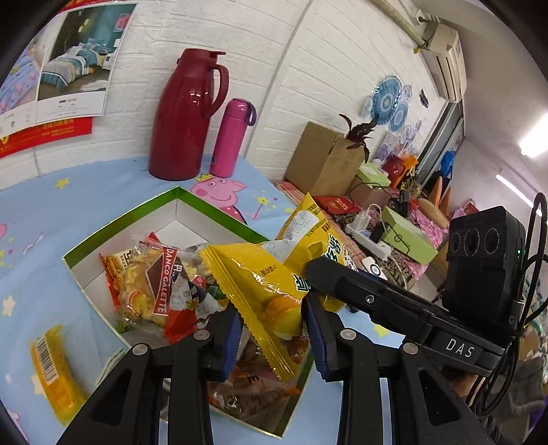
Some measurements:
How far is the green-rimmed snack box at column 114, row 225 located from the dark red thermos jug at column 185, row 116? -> 27.3 cm
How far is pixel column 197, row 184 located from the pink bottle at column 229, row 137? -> 13.1 cm
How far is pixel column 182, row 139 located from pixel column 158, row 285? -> 33.6 cm
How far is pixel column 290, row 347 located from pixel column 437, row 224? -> 190.2 cm
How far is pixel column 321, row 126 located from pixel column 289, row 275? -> 69.8 cm
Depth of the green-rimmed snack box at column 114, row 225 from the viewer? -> 20.6 cm
